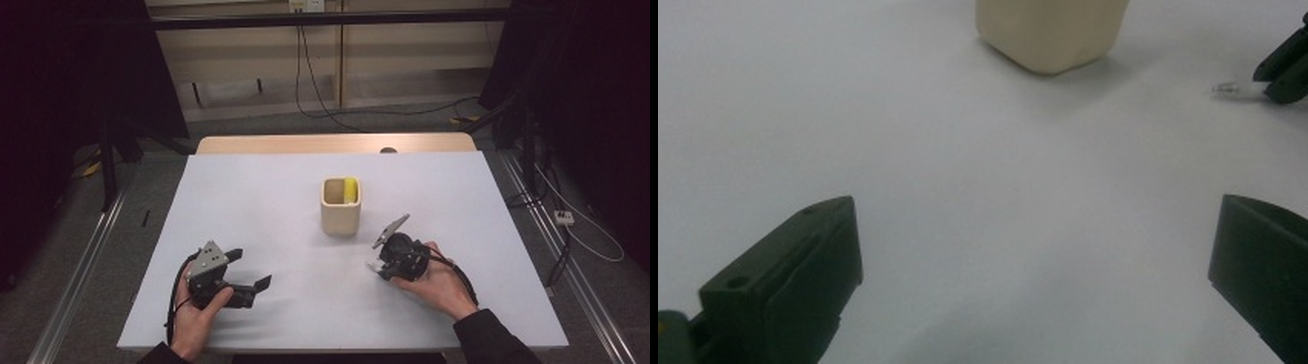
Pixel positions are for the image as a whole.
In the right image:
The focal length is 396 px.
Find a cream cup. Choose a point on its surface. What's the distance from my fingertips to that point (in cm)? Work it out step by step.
Where the fingertips would meet: pixel (1033, 210), depth: about 11.2 cm
Cream cup: pixel (1054, 11), depth: about 21.9 cm
Forward = object depth - fingertip depth = 21.9 - 11.2 = 10.7 cm
Right of the fingertips: about 2.2 cm
Down from the fingertips: about -10.4 cm
Total distance = sqrt(forward^2 + right^2 + down^2) = sqrt(10.7^2 + 2.2^2 + (-10.4)^2) = 15.1 cm
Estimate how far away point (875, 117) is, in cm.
20.9
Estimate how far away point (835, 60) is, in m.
0.243
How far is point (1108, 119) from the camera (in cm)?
22.9
